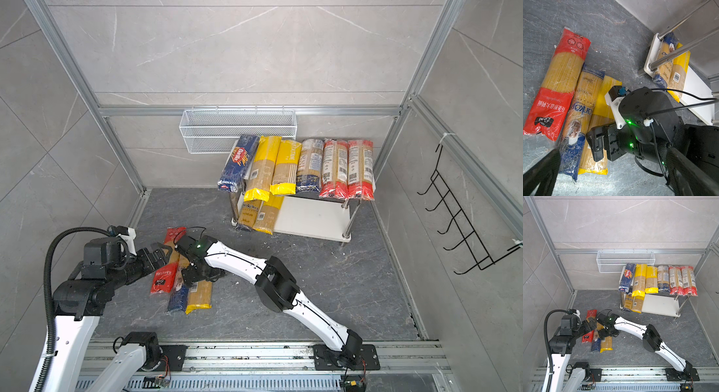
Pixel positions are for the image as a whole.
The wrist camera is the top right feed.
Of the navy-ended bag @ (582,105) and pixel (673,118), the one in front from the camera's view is pixel (673,118).
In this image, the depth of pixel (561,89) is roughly twenty-seven centimetres.
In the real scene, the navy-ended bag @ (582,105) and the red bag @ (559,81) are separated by eight centimetres, point to point.
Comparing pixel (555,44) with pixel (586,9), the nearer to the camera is pixel (555,44).
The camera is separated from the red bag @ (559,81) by twenty-seven centimetres.
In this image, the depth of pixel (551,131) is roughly twenty-five centimetres.
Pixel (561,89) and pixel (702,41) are thirty-six centimetres apart.
